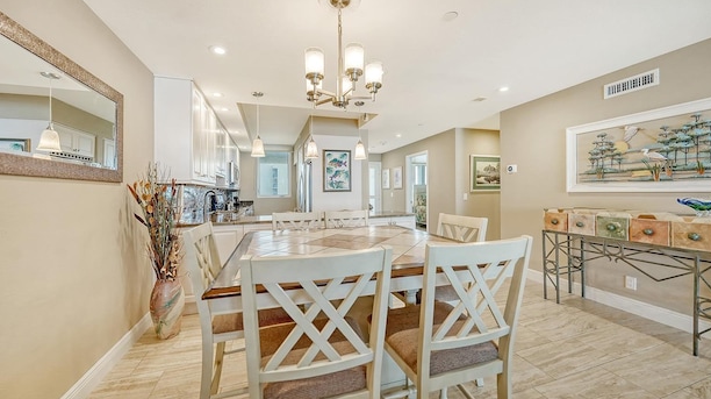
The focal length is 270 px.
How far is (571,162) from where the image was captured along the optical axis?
3086 mm

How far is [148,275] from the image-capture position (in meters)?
2.50

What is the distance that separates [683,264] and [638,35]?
5.97 feet

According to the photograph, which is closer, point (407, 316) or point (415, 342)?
point (415, 342)

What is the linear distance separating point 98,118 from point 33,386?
1490mm

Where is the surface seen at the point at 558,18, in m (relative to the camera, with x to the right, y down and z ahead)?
(1.36, -1.22, 1.82)

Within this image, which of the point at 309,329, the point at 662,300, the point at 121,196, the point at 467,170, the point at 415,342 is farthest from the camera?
the point at 467,170

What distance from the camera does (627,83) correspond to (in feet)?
8.56

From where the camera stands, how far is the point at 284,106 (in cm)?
368

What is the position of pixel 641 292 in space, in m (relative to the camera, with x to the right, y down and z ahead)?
(2.69, 0.88, 2.56)

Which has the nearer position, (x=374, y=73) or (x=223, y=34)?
(x=374, y=73)

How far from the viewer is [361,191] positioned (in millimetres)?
4645

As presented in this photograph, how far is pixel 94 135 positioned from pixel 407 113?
11.4ft

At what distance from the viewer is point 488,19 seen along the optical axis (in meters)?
1.83

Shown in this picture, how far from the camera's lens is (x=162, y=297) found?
7.00 ft

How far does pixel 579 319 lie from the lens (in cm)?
252

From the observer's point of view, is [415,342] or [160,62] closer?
[415,342]

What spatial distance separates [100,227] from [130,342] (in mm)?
992

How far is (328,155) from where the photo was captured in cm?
447

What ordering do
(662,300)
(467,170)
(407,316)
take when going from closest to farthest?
1. (407,316)
2. (662,300)
3. (467,170)

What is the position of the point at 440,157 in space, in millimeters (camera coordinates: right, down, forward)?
(1771, -869, 5611)

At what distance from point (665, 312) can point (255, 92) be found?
4.53 metres

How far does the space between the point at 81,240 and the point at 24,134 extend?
67cm
